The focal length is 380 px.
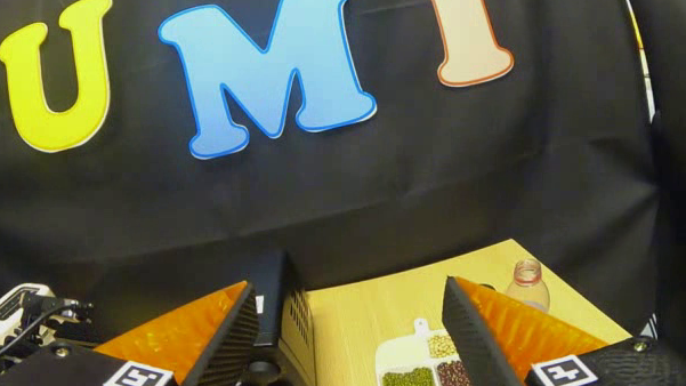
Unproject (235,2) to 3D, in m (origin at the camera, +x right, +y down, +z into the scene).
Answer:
(-0.186, -0.360, 0.524)

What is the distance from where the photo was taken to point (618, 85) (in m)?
0.574

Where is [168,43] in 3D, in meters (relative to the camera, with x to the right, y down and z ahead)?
(-0.305, -0.279, 0.529)

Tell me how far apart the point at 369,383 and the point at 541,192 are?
1.705 ft

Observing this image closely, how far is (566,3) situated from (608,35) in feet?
0.404

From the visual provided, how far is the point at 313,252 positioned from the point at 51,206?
560mm

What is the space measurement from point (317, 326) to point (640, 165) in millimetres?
768

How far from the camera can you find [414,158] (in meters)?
0.641

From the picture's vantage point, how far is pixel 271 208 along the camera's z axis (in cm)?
64.5

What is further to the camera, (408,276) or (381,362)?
(408,276)

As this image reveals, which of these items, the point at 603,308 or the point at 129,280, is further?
the point at 603,308

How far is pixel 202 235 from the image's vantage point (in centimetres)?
64.8

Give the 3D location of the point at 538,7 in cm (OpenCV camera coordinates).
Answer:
(38.9, -39.3, 55.3)

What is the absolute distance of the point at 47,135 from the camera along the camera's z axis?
0.538m

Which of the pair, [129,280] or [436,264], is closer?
[129,280]

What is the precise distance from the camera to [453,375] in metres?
0.422

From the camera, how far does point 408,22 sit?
1.849 feet

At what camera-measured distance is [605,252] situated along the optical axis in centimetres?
66.8

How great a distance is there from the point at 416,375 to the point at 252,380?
0.216 m

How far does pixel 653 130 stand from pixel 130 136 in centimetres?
106.1

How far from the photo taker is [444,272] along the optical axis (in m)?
0.677
